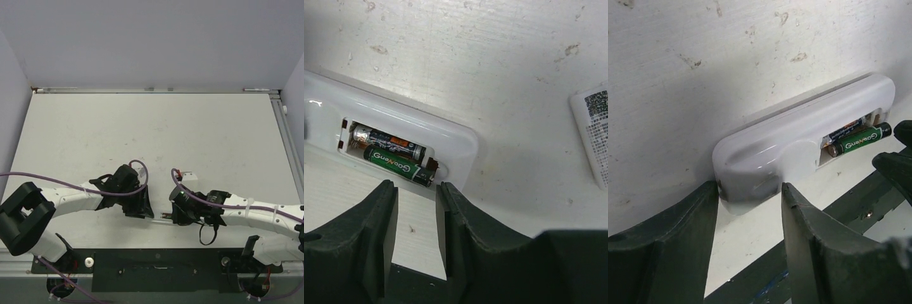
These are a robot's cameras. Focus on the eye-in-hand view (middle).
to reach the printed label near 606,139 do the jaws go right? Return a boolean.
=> true
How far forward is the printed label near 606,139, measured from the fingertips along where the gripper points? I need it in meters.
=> 0.016 meters
